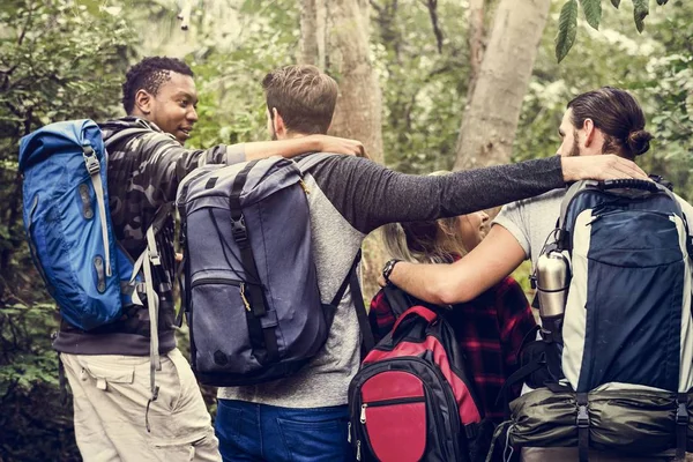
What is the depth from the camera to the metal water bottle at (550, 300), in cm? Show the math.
Edges: (552, 249), (552, 341)
Physical size across the line of sight ≈ 26.8 cm
Size in the image = 341 - 249 = 92 px
Focal length ≈ 850 px
Depth = focal length · physical size / size in the image = 850 · 26.8 / 92 = 247.6 cm
